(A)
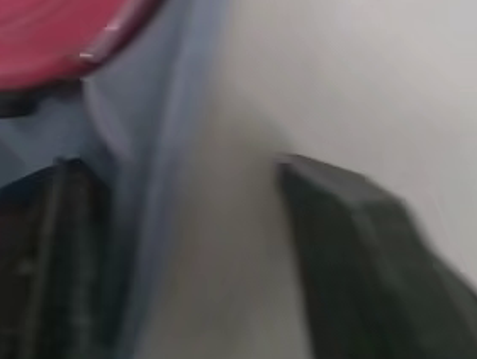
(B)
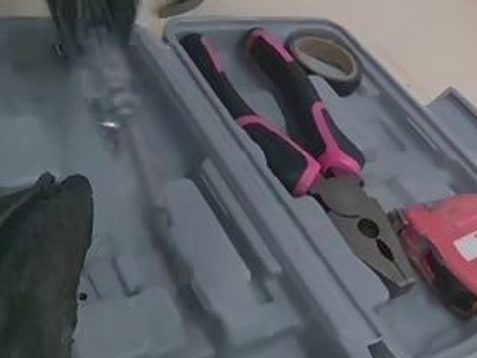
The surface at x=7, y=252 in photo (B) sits 7 cm from the camera.
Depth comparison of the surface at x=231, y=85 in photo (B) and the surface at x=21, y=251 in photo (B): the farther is the surface at x=231, y=85 in photo (B).
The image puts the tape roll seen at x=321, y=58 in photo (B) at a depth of 34 cm.
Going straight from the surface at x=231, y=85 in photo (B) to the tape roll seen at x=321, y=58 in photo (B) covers 8 cm.
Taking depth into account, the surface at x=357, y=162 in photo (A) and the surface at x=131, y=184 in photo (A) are 3 cm apart.
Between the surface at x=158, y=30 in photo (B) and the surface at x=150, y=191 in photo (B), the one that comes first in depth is the surface at x=150, y=191 in photo (B).
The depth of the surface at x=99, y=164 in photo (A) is 9 cm.
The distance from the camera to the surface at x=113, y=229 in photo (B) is 21 cm.
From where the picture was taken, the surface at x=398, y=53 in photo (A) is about 10 cm away.
